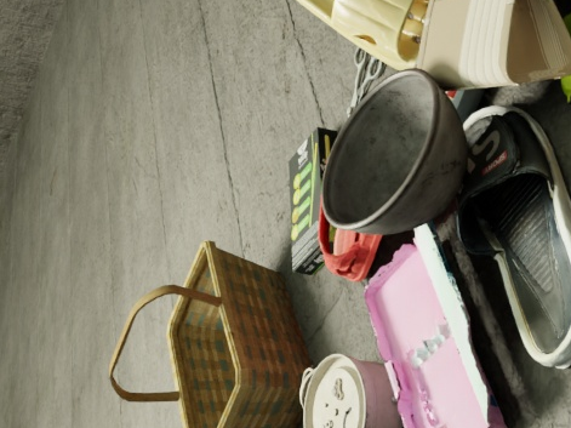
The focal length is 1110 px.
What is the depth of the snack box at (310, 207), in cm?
126.9
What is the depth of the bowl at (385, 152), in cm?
91.6
